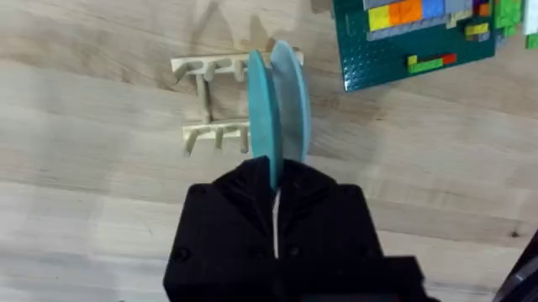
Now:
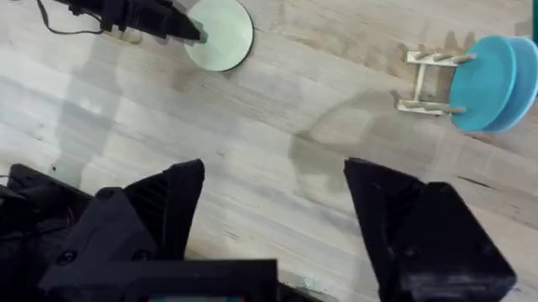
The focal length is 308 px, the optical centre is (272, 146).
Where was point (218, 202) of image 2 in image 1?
[2, 284]
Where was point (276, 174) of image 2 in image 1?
[63, 238]
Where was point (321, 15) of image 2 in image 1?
[23, 11]
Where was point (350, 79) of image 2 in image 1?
[109, 104]
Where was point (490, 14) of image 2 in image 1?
out of view
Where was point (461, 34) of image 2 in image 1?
[242, 19]
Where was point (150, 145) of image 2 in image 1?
out of view
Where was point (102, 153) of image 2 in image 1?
out of view
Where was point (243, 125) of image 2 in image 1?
out of view
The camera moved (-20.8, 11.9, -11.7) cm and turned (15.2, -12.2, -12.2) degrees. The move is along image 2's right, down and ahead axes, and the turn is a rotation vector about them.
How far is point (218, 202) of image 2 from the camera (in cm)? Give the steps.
Match in image 1: (2, 284)
Lens distortion: small
Corrected for the turn = (2, 284) rotated by (-15.2, 12.2, 12.2) degrees = (47, 307)
Shift in x = 47 - 218 = -171 px
Pixels from centre = 47 - 272 = -225 px
Depth = (focal length · move right - pixels from centre · move ahead) / shift = (308 · (-20.8) - (-225) · (-11.7)) / (-171) = (-6406.4 - 2632.5) / (-171) = -9038.9 / (-171) = 52.9 cm
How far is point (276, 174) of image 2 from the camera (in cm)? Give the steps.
Match in image 1: (63, 238)
Lens distortion: small
Corrected for the turn = (63, 238) rotated by (-15.2, 12.2, 12.2) degrees = (111, 277)
Shift in x = 111 - 276 = -165 px
Pixels from centre = 111 - 272 = -161 px
Depth = (focal length · move right - pixels from centre · move ahead) / shift = (308 · (-20.8) - (-161) · (-11.7)) / (-165) = (-6406.4 - 1883.7) / (-165) = -8290.1 / (-165) = 50.2 cm
